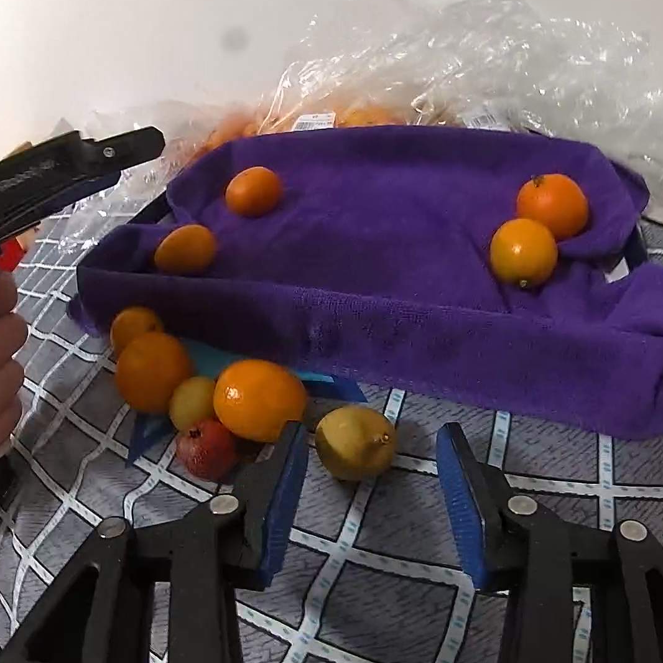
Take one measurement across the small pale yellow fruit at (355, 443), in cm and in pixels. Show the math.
Real size ≈ 2.5 cm
Edges: (355, 405), (355, 480)
Size in pixels = 480 − 405 = 75 px
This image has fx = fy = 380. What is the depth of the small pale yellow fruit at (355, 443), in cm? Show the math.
Depth = focal length × real size ÷ size in pixels = 380 × 2.5 ÷ 75 = 12.7 cm
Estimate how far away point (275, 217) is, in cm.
25.9
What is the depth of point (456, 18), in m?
0.294
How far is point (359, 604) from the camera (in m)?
0.097
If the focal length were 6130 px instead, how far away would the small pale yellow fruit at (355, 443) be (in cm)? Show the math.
Depth = focal length × real size ÷ size in pixels = 6130 × 2.5 ÷ 75 = 204.3 cm
